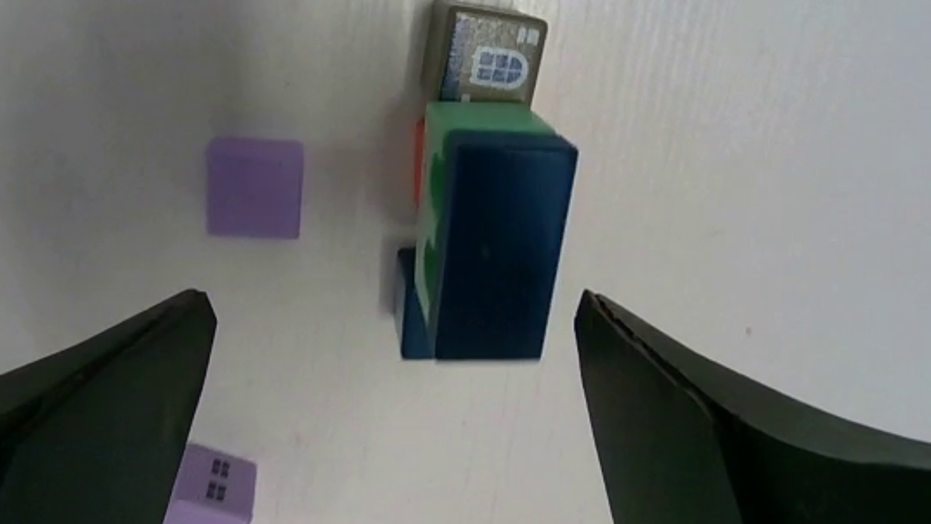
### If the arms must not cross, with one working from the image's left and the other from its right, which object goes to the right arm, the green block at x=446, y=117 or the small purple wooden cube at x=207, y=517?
The green block.

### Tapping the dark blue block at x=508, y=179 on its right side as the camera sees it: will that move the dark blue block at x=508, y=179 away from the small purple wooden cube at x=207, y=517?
No.

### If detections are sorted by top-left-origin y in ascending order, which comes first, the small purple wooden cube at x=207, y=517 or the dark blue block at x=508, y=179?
The dark blue block.

